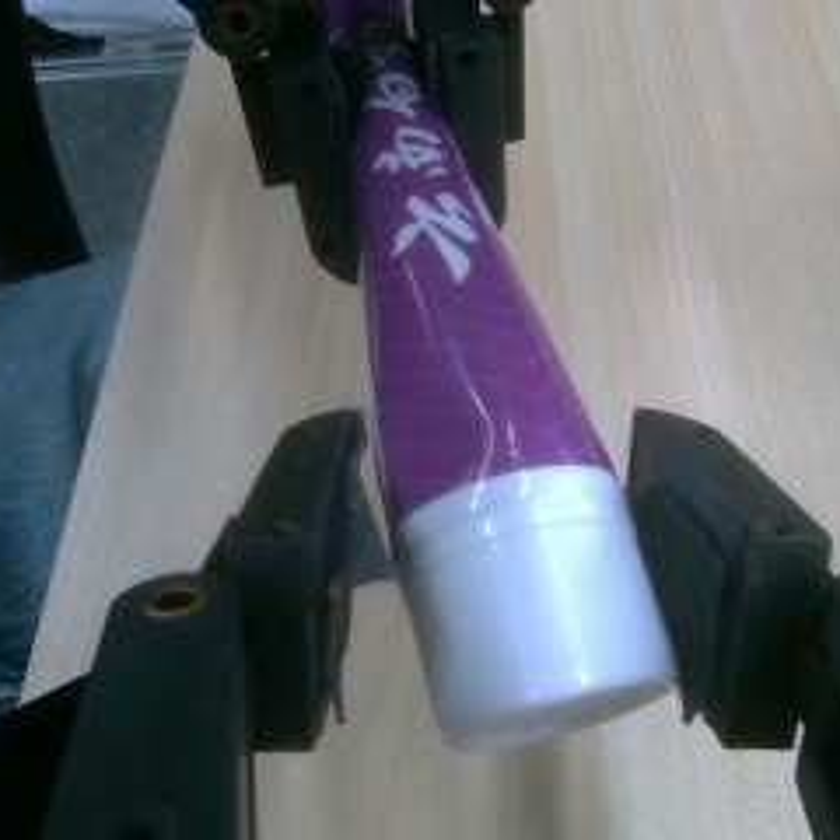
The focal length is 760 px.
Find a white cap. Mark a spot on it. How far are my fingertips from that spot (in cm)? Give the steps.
Where the fingertips would meet: pixel (486, 464), depth ≈ 11.2 cm
White cap: pixel (544, 638), depth ≈ 7.2 cm
Ahead = object depth − fingertip depth = 7.2 − 11.2 = -4.0 cm
Right of the fingertips ≈ 0.2 cm
Down from the fingertips ≈ 1.4 cm
Distance = √(ahead² + right² + down²) = √((-4.0)² + 0.2² + 1.4²) = 4.2 cm
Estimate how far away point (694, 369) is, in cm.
17.0
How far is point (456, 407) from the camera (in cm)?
7.0
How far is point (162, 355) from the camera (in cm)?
18.1
